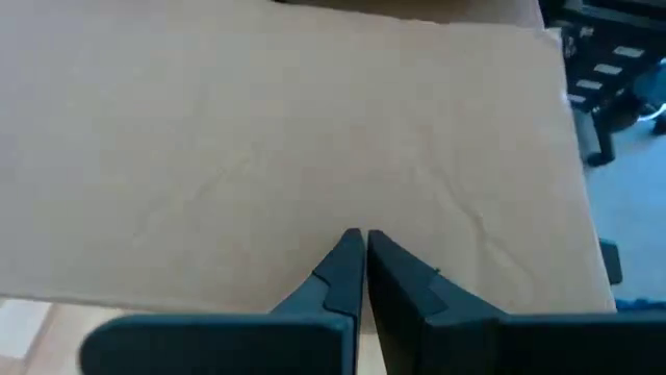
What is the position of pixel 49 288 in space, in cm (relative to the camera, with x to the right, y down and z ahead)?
(-9.0, 3.1, 10.5)

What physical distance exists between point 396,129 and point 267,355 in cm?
11.6

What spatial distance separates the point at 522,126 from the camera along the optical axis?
0.141 meters

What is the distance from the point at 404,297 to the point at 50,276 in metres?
0.112

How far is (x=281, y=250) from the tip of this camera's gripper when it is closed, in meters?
0.028

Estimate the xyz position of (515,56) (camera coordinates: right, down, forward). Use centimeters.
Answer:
(8.3, -6.1, 15.3)

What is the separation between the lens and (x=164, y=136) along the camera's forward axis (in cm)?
12.4

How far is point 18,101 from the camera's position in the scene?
0.127 meters

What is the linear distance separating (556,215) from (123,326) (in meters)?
0.139

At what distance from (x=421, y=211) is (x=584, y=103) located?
2.560ft

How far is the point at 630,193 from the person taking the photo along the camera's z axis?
4.434ft

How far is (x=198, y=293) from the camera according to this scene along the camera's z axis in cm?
10.4

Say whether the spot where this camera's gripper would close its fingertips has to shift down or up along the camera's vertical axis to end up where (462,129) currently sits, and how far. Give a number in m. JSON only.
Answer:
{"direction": "up", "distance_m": 0.044}

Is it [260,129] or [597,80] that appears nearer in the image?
[260,129]

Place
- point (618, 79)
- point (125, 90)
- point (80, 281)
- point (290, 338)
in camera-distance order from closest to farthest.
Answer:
1. point (290, 338)
2. point (80, 281)
3. point (125, 90)
4. point (618, 79)

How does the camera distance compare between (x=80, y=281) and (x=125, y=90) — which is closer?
(x=80, y=281)

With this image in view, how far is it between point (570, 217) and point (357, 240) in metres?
0.086

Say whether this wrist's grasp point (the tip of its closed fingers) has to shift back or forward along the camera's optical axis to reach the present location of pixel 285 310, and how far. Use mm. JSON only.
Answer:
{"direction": "back", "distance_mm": 50}

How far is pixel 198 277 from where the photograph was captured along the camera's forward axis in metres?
0.105

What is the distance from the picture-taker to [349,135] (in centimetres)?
13.2

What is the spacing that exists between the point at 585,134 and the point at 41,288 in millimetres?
1796

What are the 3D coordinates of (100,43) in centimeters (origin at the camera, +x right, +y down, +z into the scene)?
(-9.6, -6.0, 13.6)

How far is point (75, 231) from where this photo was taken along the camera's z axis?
0.364 feet

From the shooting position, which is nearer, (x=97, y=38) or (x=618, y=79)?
(x=97, y=38)

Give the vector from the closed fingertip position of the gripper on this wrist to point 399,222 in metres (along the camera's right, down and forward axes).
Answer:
(0.012, -0.008, 0.011)

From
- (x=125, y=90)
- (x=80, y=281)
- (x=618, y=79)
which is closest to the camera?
(x=80, y=281)

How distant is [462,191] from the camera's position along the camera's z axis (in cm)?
12.7
